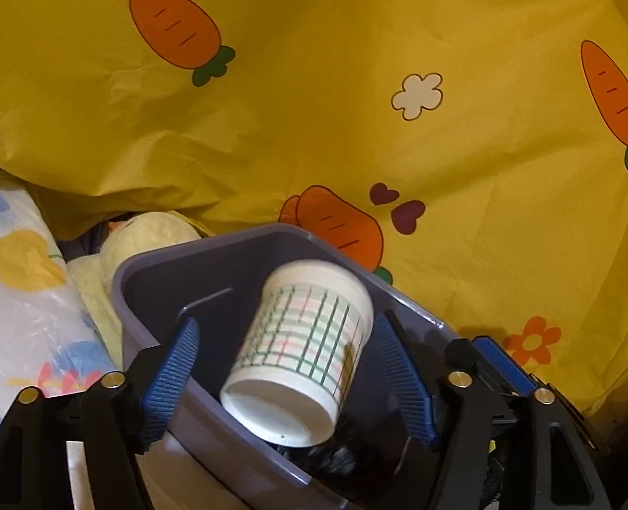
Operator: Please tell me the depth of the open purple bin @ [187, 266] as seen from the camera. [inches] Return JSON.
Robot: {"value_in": 8.5}
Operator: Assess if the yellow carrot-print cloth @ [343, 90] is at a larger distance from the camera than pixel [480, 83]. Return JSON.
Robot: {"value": true}
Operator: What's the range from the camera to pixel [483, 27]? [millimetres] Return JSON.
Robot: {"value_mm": 261}
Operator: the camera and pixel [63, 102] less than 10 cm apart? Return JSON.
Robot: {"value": false}
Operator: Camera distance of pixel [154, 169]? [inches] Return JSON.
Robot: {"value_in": 14.7}
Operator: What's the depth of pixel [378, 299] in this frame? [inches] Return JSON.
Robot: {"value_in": 12.3}
